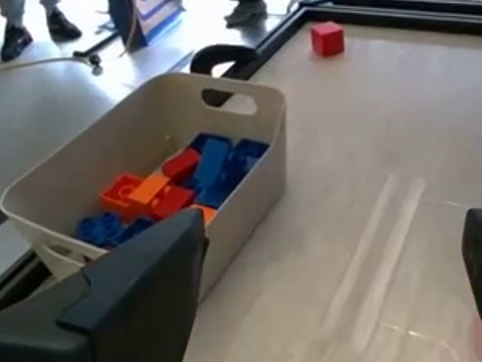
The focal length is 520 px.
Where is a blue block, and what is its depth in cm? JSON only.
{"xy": [98, 229], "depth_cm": 39.3}
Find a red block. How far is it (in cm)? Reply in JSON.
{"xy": [325, 34], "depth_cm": 61.9}
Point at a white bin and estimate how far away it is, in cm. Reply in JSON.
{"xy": [162, 116], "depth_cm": 47.8}
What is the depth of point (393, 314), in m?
0.334
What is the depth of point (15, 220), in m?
0.332
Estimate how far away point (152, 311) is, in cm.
7.8
